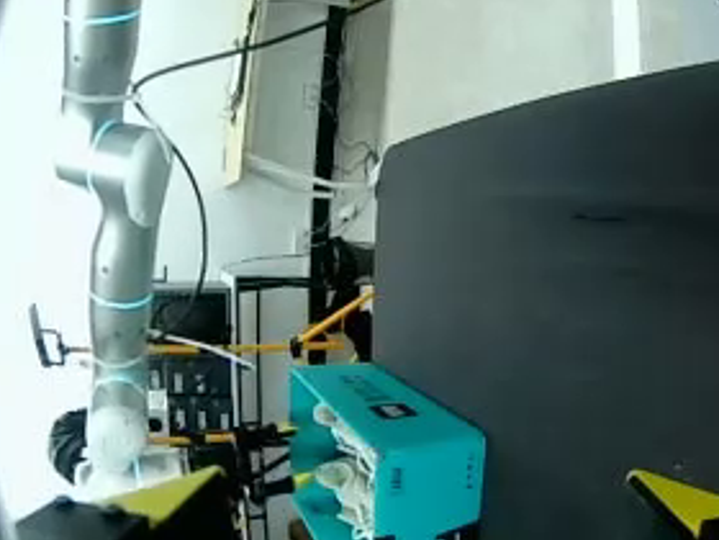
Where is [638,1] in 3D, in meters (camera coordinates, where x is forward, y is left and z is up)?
(1.231, -0.753, 0.765)

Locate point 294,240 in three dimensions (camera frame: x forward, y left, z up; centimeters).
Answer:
(351.2, 42.8, 19.3)

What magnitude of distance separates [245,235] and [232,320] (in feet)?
2.256

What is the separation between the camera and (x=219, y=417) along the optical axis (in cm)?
298.5

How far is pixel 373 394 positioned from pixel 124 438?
0.392 metres

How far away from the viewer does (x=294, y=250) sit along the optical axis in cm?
351.4

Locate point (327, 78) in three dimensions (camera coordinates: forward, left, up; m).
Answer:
(3.572, 0.242, 1.318)

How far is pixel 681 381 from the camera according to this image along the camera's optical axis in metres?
0.390

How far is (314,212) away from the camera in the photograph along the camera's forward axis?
355.6cm

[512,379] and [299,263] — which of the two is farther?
[299,263]

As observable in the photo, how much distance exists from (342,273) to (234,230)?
0.855m

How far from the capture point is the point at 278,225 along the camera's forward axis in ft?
11.387

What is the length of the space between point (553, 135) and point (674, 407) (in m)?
0.314

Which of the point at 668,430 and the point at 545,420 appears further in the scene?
the point at 545,420

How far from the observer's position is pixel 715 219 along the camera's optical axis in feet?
1.192

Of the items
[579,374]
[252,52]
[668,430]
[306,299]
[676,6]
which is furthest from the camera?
[306,299]

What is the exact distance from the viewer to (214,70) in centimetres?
323.5

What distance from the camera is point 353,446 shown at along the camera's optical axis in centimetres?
82.8

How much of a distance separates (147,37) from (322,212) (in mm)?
1677

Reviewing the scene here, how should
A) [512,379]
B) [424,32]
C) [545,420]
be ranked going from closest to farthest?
[545,420]
[512,379]
[424,32]

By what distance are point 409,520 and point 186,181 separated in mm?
2973

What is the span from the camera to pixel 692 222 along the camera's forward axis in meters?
0.385

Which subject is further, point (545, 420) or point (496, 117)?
point (496, 117)
